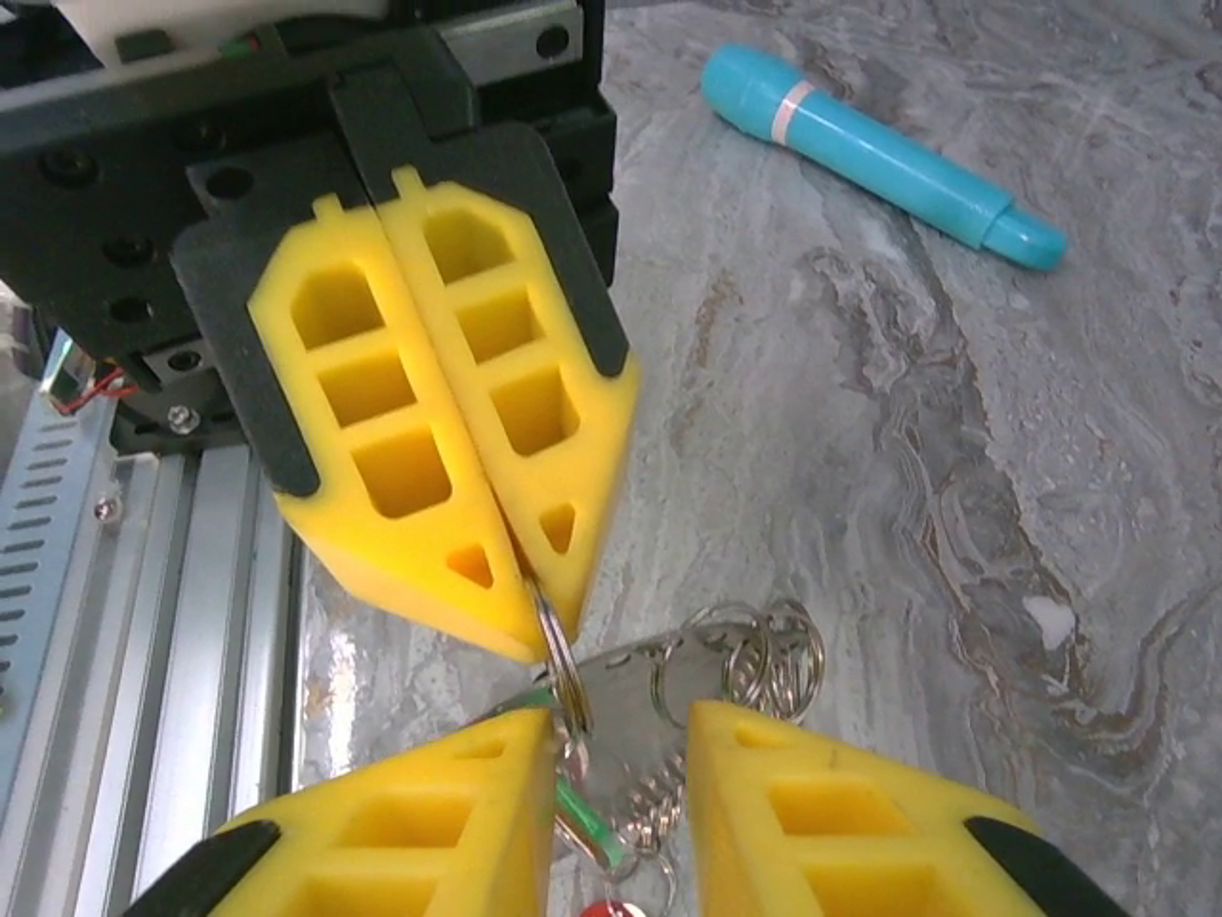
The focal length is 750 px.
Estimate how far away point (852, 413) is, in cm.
35.0
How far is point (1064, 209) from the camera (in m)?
0.430
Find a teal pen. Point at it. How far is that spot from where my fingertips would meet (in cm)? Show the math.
Where the fingertips would meet: at (622, 741), depth: about 9.3 cm
Teal pen: at (760, 94), depth: about 44.1 cm
Forward = object depth - fingertip depth = 44.1 - 9.3 = 34.8 cm
Right of the fingertips: about 8.7 cm
Down from the fingertips: about -25.2 cm
Straight-line distance = sqrt(forward^2 + right^2 + down^2) = sqrt(34.8^2 + 8.7^2 + (-25.2)^2) = 43.8 cm
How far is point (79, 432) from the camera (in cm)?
35.4
